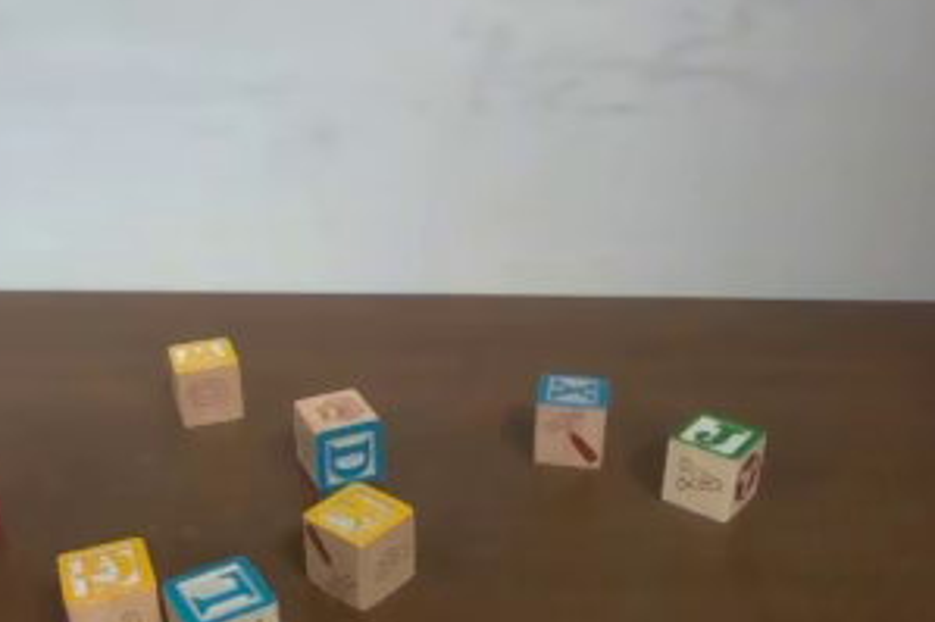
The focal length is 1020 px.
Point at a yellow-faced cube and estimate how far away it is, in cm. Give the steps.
Pixel: (354, 523)
Edges: (359, 486), (359, 607)
Size in the image = 607 - 486 = 121 px
Real size ≈ 4.5 cm
Distance from the camera = focal length · real size / size in the image = 1020 · 4.5 / 121 = 37.9 cm
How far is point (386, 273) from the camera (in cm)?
63.0
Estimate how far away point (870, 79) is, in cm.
55.5
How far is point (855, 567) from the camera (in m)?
0.390
